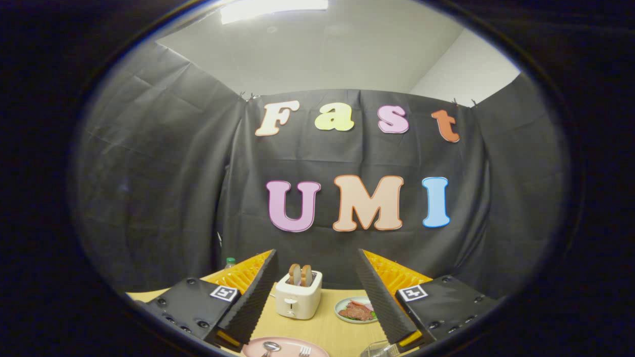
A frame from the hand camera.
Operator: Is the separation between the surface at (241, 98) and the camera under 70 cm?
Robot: no
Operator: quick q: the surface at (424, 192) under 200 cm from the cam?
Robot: yes
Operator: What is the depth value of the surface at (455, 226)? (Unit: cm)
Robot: ~62.6 cm
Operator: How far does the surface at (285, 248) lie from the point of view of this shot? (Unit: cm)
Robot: ~79.3 cm
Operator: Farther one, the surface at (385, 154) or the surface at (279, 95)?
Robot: the surface at (279, 95)
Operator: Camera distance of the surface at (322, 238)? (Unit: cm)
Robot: ~78.2 cm
